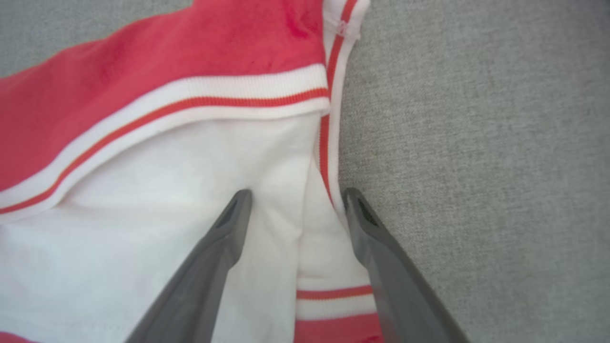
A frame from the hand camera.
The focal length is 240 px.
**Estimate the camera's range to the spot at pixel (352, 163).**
98 mm

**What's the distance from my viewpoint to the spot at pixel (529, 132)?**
90 mm

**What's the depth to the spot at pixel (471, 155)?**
93 mm

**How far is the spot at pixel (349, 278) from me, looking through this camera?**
98 mm

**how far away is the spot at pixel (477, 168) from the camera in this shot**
93 mm

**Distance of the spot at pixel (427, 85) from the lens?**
95 mm

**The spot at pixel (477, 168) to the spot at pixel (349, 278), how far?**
69 mm

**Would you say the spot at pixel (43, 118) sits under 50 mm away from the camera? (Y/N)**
N

